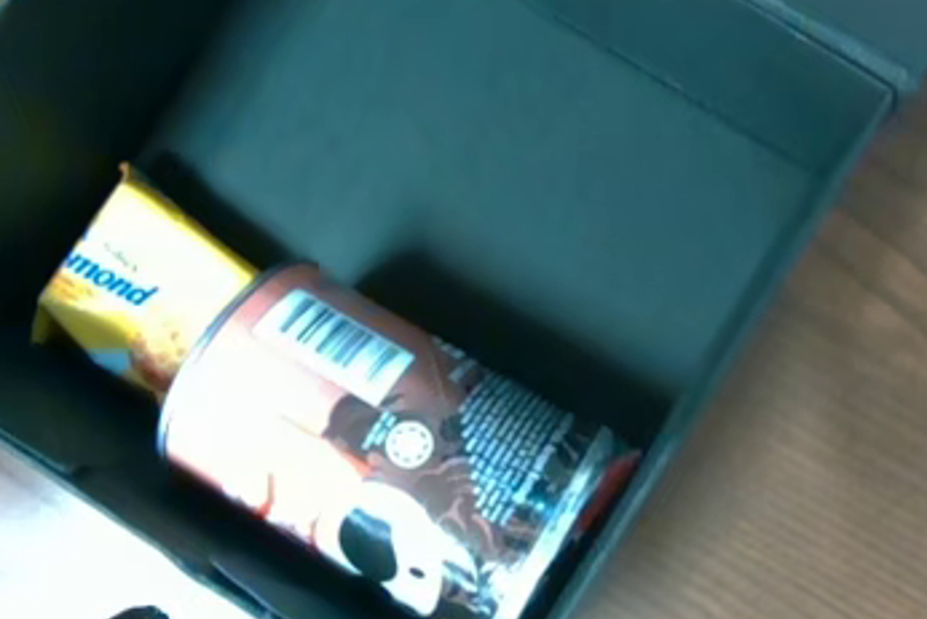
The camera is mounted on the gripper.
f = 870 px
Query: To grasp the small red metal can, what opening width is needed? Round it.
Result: about 6 centimeters
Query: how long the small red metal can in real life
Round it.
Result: about 10 centimeters
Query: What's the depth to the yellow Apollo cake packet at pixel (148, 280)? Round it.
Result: about 25 centimeters
